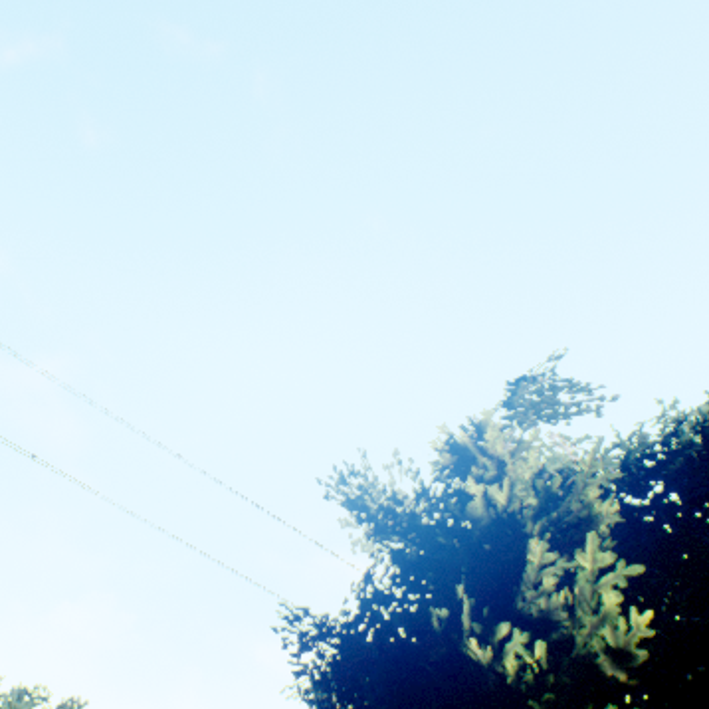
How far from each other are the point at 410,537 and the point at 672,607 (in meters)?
4.48

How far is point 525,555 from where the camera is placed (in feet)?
25.4

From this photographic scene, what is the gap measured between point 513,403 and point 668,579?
388 centimetres

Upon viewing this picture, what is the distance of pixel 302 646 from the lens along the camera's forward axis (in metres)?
12.1

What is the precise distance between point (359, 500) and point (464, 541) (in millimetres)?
5473

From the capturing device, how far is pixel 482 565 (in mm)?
7972

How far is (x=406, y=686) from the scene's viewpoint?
22.6 ft

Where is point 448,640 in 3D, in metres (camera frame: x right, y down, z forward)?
(0.92, 2.99, 6.71)

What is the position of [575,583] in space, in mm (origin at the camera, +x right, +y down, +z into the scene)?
(2241, 2421, 6999)

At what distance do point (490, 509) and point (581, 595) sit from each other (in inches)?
54.8

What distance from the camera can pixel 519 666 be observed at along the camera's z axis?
6686 millimetres

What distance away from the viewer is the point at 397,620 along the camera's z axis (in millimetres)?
7631

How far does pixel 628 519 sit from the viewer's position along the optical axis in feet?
38.4

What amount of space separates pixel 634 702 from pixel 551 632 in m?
4.20

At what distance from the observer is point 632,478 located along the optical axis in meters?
12.4

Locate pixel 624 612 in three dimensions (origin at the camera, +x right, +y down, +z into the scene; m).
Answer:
(3.98, 3.95, 10.22)

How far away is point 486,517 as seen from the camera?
802cm
